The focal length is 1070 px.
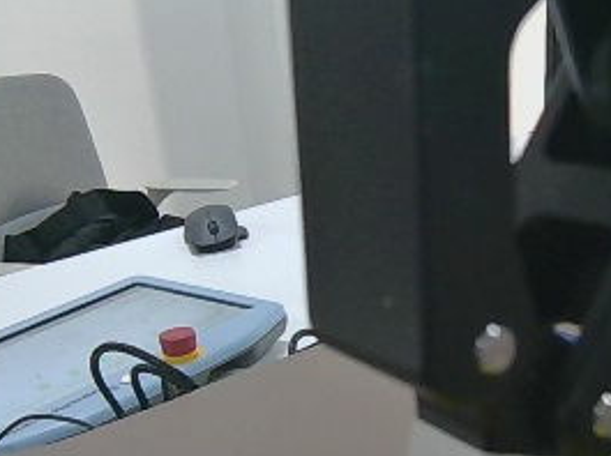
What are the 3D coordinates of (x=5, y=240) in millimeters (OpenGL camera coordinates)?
(-516, -25, -1953)

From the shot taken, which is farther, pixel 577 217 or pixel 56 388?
pixel 56 388

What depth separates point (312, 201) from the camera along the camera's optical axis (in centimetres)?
12.5

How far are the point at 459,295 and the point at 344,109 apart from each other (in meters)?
0.024

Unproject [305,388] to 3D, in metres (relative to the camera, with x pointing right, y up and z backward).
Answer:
(0.000, -0.091, -0.609)

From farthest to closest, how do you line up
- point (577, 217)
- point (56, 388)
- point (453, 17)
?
point (56, 388) > point (577, 217) > point (453, 17)

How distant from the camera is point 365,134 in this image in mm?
116

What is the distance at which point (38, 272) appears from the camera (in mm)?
1251

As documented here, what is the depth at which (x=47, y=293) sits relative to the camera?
1.163m

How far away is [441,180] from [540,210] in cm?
2.9

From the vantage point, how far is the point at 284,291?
1.082 metres

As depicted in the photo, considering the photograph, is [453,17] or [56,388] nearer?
[453,17]

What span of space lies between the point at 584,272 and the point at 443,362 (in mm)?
28

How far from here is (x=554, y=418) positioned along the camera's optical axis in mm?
123

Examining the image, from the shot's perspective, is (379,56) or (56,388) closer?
(379,56)

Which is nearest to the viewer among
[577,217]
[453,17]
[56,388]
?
[453,17]

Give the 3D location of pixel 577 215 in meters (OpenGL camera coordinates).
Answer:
(0.034, 0.002, -0.134)

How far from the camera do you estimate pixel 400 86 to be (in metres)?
0.111

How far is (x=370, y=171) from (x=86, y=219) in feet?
6.328

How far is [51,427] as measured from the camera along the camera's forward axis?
76.6 cm

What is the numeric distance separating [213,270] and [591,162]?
1.062m

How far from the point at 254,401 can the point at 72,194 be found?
150.6 cm

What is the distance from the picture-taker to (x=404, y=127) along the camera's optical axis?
112 mm
